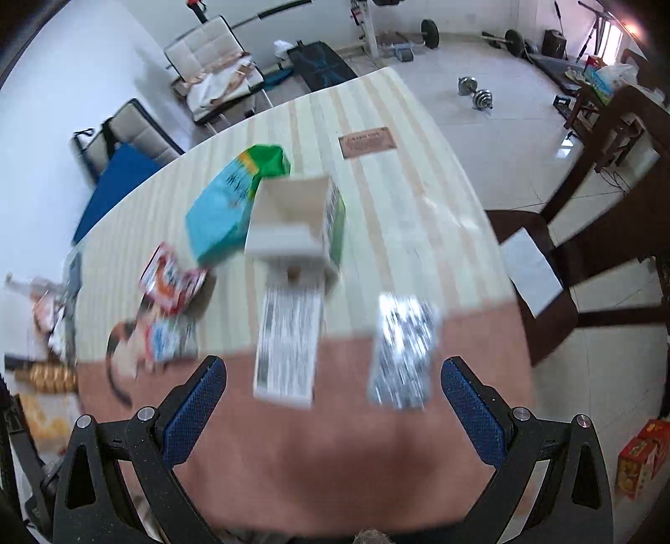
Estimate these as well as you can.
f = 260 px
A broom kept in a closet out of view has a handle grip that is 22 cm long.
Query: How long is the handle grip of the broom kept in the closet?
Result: The broom's handle grip is 22 cm long.
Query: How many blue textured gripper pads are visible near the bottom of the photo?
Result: Two
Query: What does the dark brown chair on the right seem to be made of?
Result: The dark brown chair seems to be made of wood.
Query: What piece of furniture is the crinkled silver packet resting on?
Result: The crinkled silver packet is resting on the table.
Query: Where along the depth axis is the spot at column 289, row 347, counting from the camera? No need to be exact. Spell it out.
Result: ten inches
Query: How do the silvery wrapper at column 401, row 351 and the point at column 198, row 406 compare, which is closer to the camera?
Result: the point at column 198, row 406
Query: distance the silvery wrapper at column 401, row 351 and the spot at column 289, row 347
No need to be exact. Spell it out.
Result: five inches
